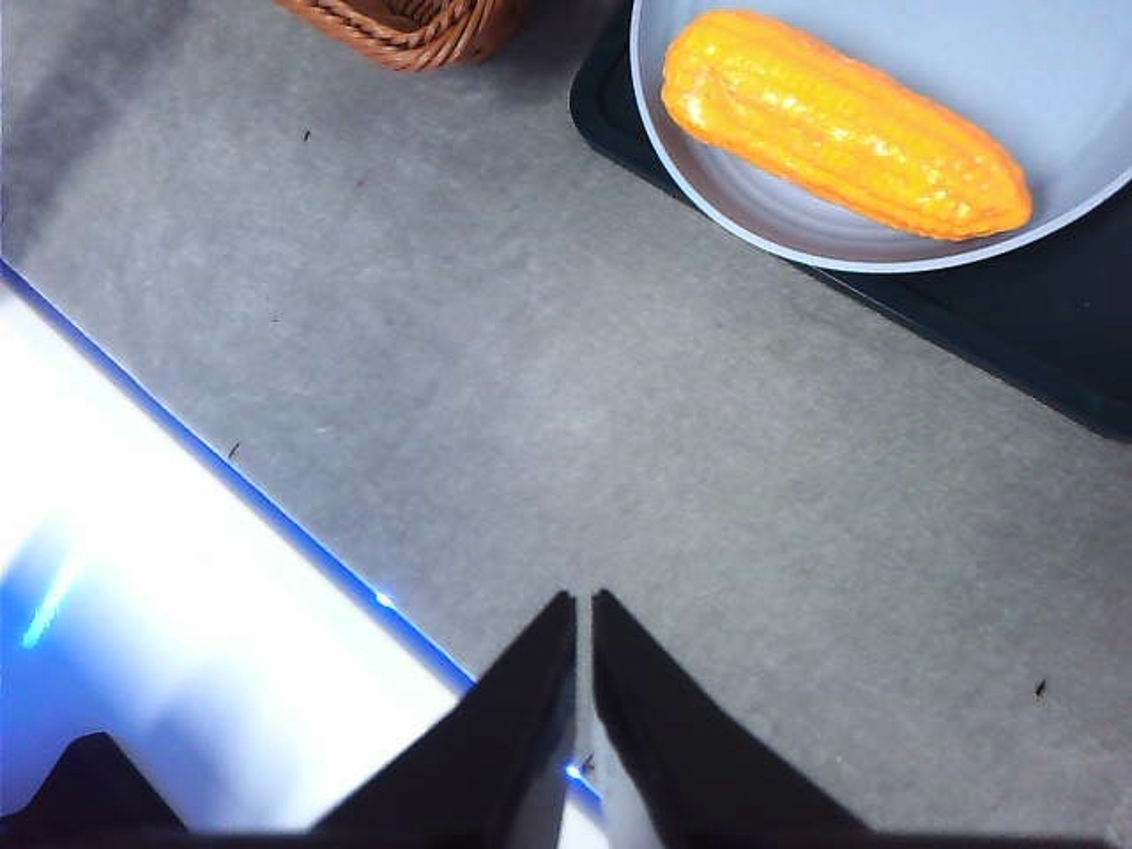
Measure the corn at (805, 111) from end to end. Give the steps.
Physical size ≈ 13.4 cm
Opposite edges: (671, 48), (1028, 216)
Size in pixels = √((1028 - 671)² + (216 - 48)²) = 395 px
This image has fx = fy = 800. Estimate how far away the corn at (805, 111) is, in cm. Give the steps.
Distance from the camera = focal length × physical size / size in pixels = 800 × 13.4 / 395 = 27.1 cm
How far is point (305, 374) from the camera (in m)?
0.378
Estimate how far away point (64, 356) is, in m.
0.429
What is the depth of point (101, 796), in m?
0.361
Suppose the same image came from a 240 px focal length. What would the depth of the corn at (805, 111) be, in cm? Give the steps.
Distance from the camera = focal length × physical size / size in pixels = 240 × 13.4 / 395 = 8.1 cm
